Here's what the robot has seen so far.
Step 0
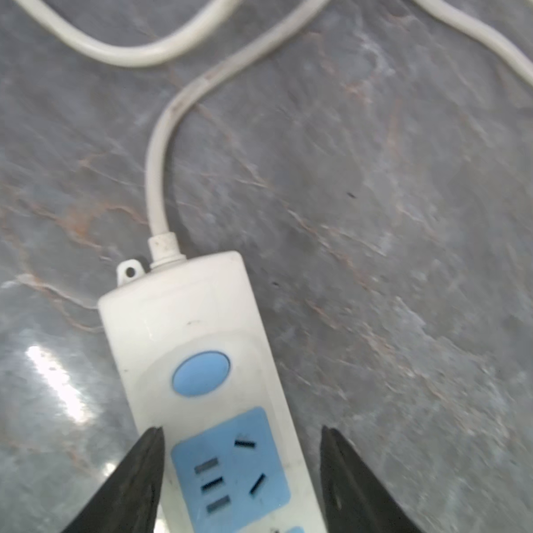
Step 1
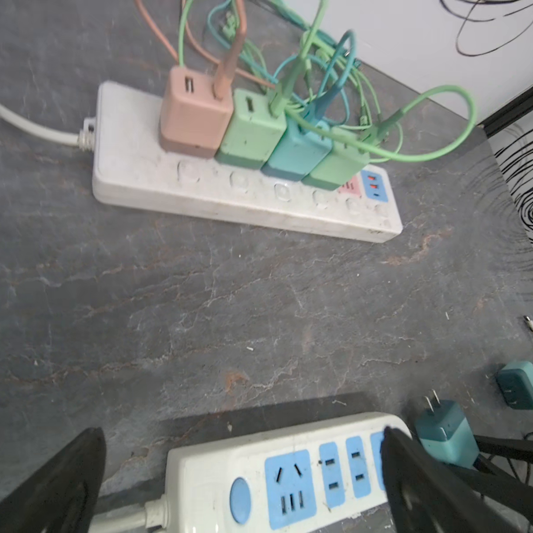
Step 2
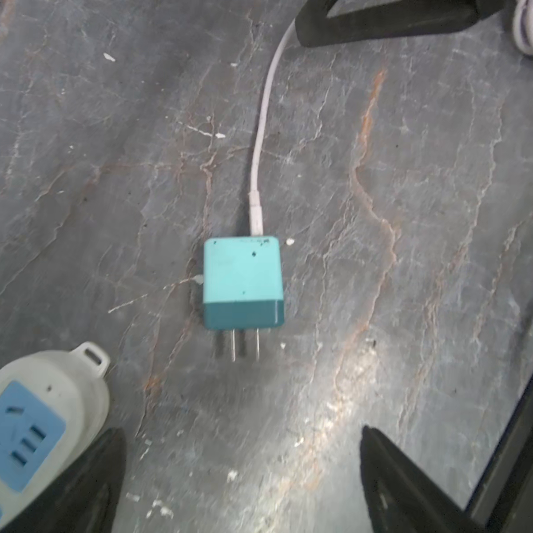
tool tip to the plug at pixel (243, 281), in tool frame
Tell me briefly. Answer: Estimate: 0.1cm to the right, 1.5cm up and 7.2cm forward.
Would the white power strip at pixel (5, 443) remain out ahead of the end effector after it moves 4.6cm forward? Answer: No.
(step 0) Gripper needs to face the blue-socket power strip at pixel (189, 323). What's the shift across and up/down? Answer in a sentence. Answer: 1.6cm to the left and 3.1cm up should do it.
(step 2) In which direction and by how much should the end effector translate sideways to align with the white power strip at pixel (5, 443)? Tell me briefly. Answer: Estimate: 10.7cm to the left.
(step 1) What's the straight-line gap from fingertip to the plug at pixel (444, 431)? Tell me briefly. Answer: 23.8cm, roughly.
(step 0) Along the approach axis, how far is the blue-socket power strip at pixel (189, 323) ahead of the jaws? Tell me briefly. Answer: About 1.6cm.
